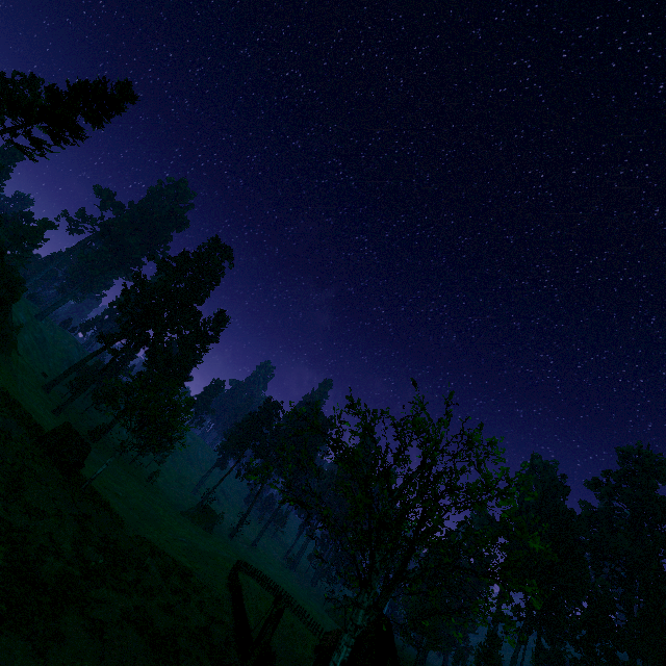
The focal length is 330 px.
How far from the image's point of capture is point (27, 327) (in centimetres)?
7406

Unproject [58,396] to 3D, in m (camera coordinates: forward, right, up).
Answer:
(61.81, -50.90, -11.88)

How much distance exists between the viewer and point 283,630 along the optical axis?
132 feet

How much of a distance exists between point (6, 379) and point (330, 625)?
63.3 m

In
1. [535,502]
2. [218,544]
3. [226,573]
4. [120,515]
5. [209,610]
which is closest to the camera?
[209,610]

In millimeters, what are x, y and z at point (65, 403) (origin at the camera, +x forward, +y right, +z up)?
(47500, -38223, -10020)

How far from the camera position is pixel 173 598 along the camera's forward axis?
70.9 feet

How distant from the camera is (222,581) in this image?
34.3 meters

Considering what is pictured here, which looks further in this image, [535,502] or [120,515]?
[535,502]

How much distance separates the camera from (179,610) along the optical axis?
20.8 meters

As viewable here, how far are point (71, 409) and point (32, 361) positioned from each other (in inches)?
599

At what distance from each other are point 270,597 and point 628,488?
78.6 metres

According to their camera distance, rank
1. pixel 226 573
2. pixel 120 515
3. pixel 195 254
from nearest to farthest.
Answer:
pixel 120 515, pixel 226 573, pixel 195 254

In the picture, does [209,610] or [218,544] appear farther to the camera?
[218,544]

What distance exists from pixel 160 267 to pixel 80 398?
38.3m

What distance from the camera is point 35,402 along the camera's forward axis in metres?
38.5

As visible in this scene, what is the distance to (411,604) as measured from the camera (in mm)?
65625

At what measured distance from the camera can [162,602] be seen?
20203 millimetres

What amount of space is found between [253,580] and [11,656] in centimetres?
3750

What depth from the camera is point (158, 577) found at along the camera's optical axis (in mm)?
23250

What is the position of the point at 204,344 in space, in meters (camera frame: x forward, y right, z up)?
(67.56, -26.07, -2.43)

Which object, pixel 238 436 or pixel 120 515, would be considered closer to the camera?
pixel 120 515

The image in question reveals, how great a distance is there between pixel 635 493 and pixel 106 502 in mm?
97378
